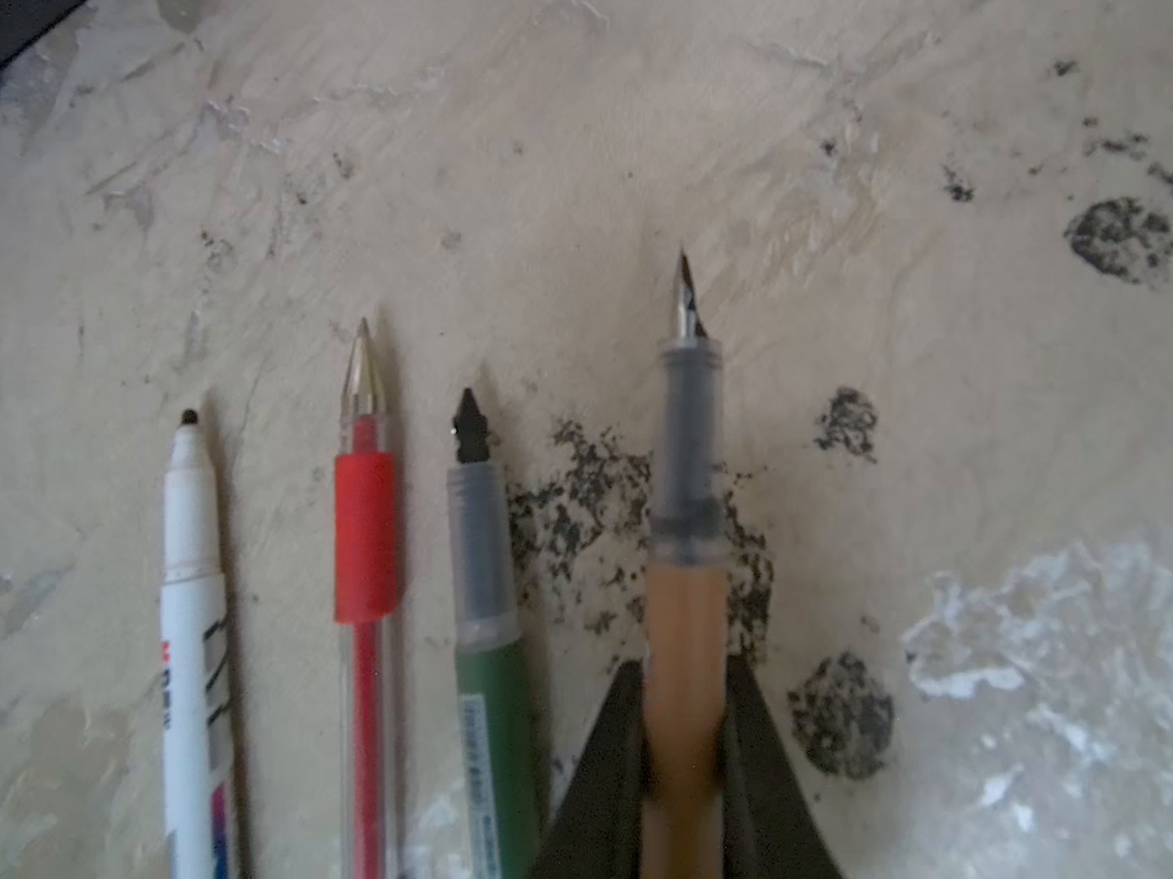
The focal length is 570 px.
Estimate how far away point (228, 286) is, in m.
0.128
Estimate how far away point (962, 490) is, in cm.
10.3
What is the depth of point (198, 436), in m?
0.119
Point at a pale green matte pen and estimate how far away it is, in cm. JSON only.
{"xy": [493, 687], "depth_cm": 9.9}
